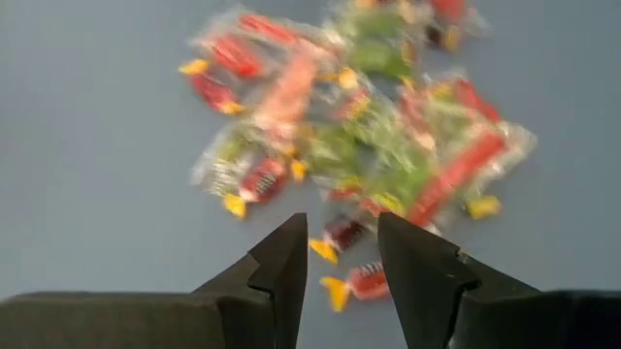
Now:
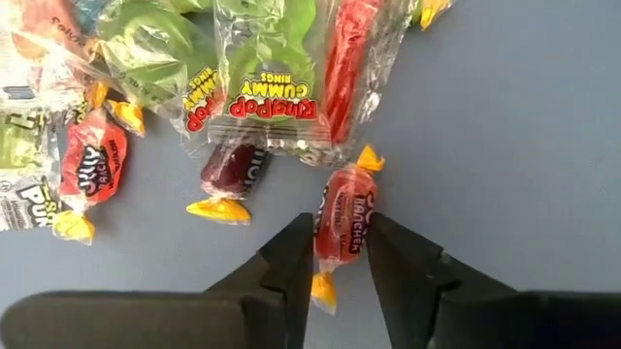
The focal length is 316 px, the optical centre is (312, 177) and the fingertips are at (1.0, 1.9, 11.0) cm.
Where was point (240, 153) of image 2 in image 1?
[352, 226]
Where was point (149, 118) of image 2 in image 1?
[307, 179]
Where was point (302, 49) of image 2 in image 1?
[410, 189]
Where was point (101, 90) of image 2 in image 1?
[293, 151]
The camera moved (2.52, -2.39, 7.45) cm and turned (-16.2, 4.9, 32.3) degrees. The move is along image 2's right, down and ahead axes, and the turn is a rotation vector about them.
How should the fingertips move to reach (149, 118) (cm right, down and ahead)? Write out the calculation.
Same point in image 1: (307, 179)
Lens distortion: small
With the camera's turn undone = (307, 179) rotated by (16.2, -4.9, -32.3) degrees = (257, 102)
Disparity in x = 257 - 149 = 108 px
Pixels from centre = 257 - 312 = -55 px
Depth = (focal length · move right - pixels from centre · move ahead) / disparity = (316 · 2.52 - (-55) · 7.45) / 108 = (796.32 - (-409.75)) / 108 = 1206.07 / 108 = 11.2 cm
Right of the camera = (x - centre x) · depth / focal length = (149 - 312) · 11.2 / 316 = -5.8 cm
Down from the camera = (y - centre y) · depth / focal length = (118 - 177) · 11.2 / 316 = -2.1 cm
From the fingertips = (right, down, depth) - fingertips = (-5.8, -2.1, 11.2) - (1.0, 1.9, 11.0) = (-6.8, -4.0, 0.2) cm
Would the fingertips close on that exact spot? no
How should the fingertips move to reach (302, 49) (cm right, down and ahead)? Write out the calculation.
Same point in image 1: (410, 189)
Lens distortion: small
With the camera's turn undone = (410, 189) rotated by (16.2, -4.9, -32.3) degrees = (352, 54)
Disparity in x = 352 - 302 = 50 px
Pixels from centre = 352 - 312 = 40 px
Depth = (focal length · move right - pixels from centre · move ahead) / disparity = (316 · 2.52 - 40 · 7.45) / 50 = (796.32 - 298) / 50 = 498.32 / 50 = 10.0 cm
Right of the camera = (x - centre x) · depth / focal length = (302 - 312) · 10.0 / 316 = -0.3 cm
Down from the camera = (y - centre y) · depth / focal length = (49 - 177) · 10.0 / 316 = -4.1 cm
From the fingertips = (right, down, depth) - fingertips = (-0.3, -4.1, 10.0) - (1.0, 1.9, 11.0) = (-1.3, -6.0, -1.0) cm
Would the fingertips close on that exact spot? no
